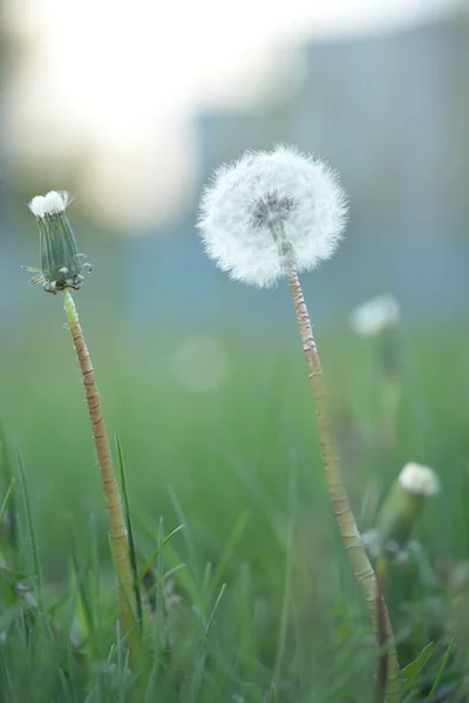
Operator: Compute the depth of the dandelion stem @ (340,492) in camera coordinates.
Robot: Roughly 35.4 cm.
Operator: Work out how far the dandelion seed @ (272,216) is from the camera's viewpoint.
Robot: Depth: 38.0 cm.
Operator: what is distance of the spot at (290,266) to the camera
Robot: 37.0 cm.
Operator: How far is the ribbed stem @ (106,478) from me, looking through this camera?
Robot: Estimated at 37.3 cm.
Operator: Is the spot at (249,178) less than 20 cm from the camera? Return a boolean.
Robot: false
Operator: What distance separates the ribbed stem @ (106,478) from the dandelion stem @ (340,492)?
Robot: ~6.6 cm
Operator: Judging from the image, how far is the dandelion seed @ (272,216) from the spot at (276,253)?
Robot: My estimate is 1.1 cm.
